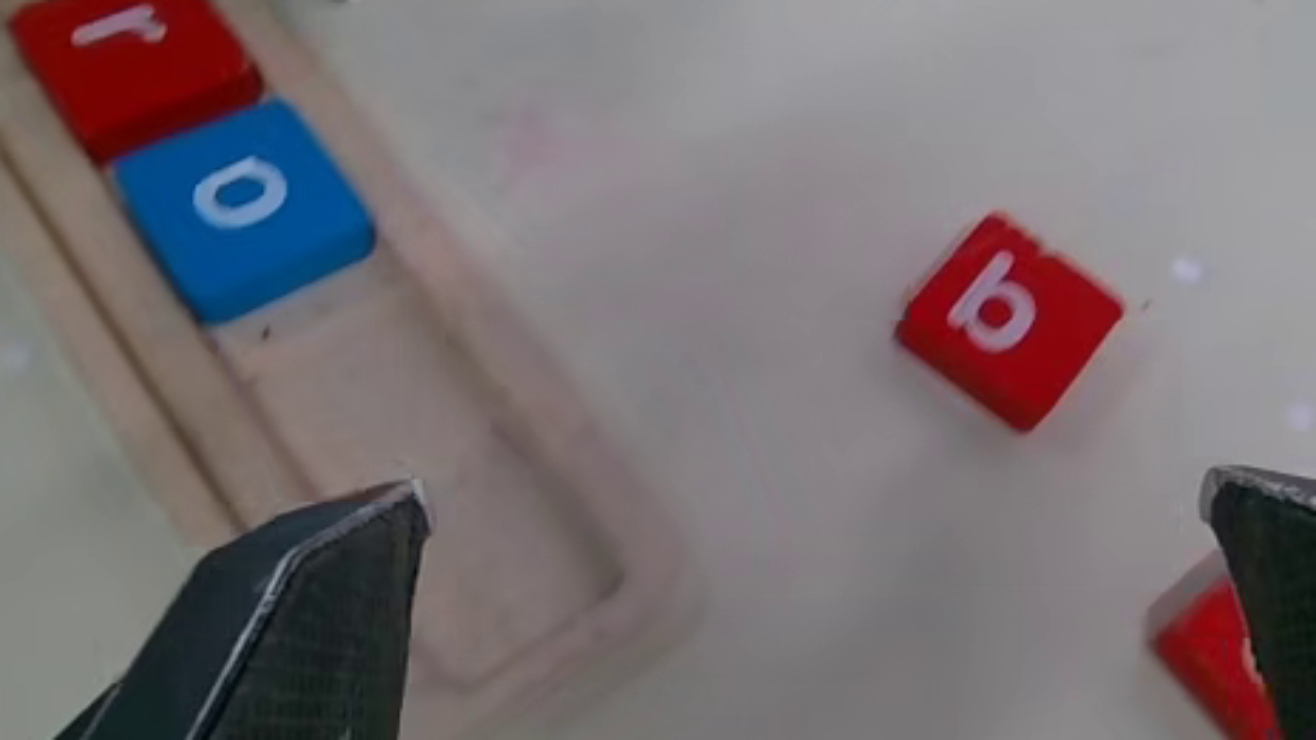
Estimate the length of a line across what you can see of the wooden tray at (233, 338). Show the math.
Physical size ≈ 6.3 cm
Edges: (116, 428), (418, 197)
Size in pixels = √((418 - 116)² + (428 - 197)²) = 380 px
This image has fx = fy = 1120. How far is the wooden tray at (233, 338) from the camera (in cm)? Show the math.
Distance = focal length × physical size / size in pixels = 1120 × 6.3 / 380 = 18.6 cm
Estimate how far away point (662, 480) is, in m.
0.182
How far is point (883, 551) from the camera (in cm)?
18.3
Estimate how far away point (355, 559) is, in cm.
8.4
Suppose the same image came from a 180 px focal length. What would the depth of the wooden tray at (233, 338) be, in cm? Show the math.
Distance = focal length × physical size / size in pixels = 180 × 6.3 / 380 = 3.0 cm
